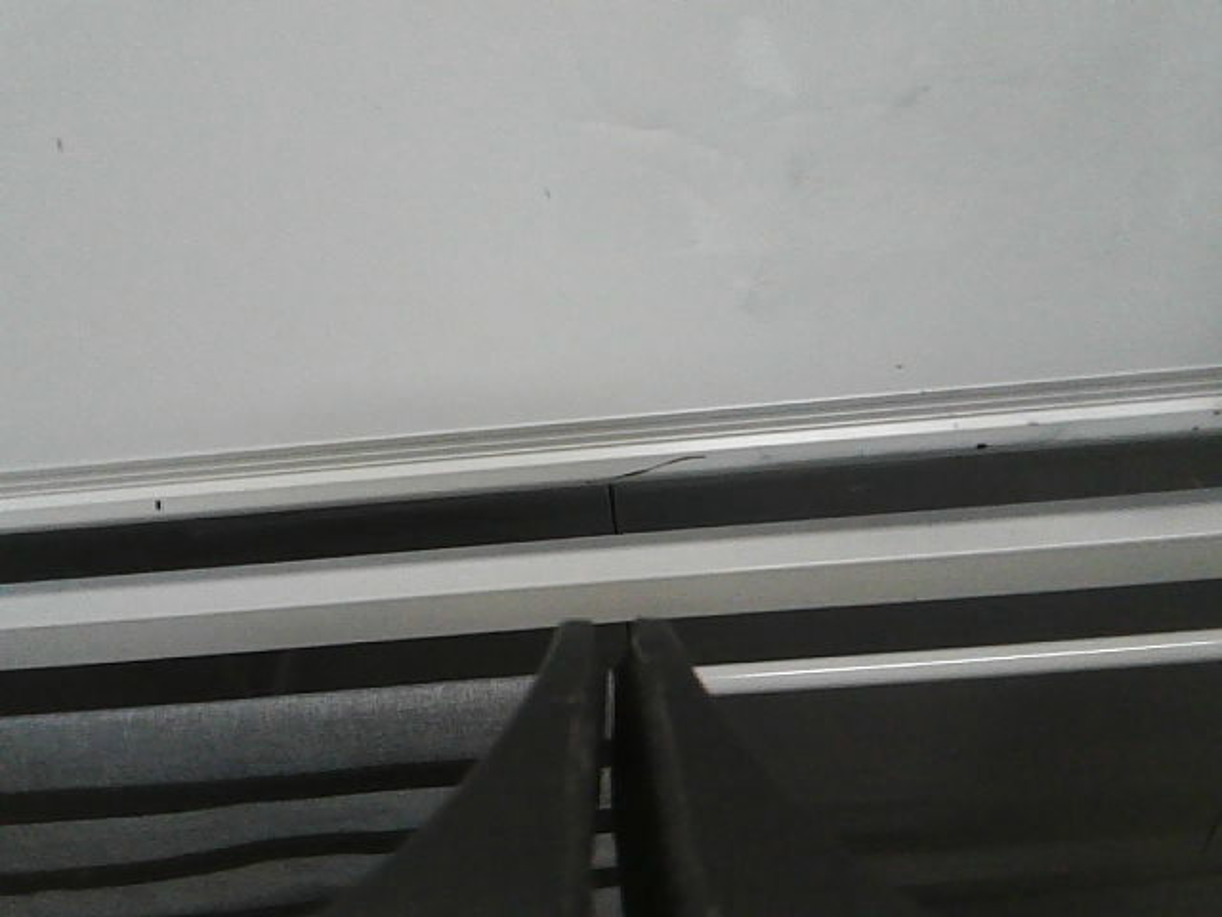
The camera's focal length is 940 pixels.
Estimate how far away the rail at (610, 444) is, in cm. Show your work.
True span ≈ 1.6 cm
Endpoints: (608, 417), (613, 476)
Span in pixels = √((613 - 608)² + (476 - 417)²) = 59 px
Depth = focal length · true span / span in pixels = 940 · 1.6 / 59 = 25.5 cm
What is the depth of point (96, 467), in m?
0.249
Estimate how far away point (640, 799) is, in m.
0.085
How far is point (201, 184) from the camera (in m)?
0.213
